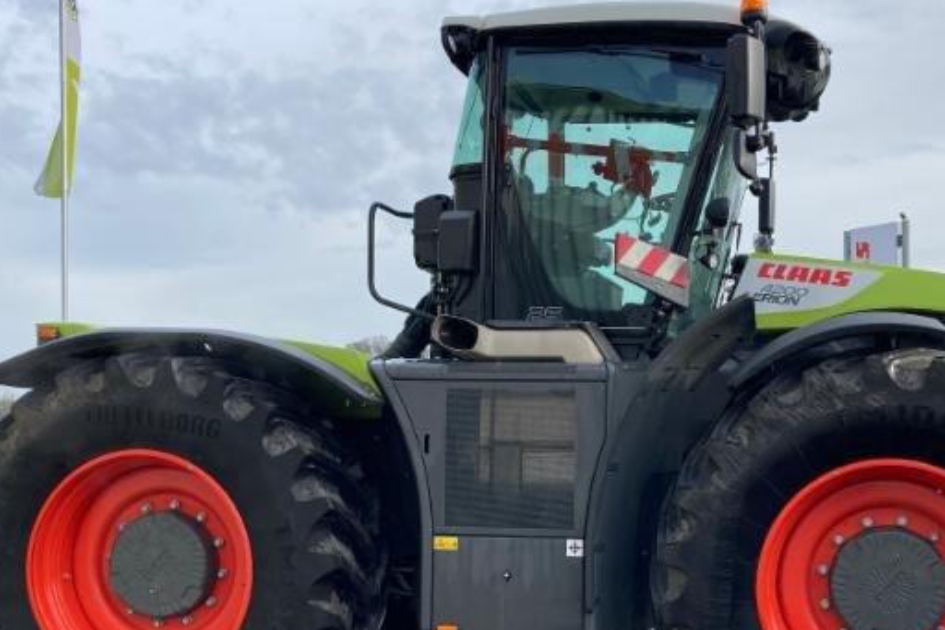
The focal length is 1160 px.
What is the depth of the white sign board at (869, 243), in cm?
749.8
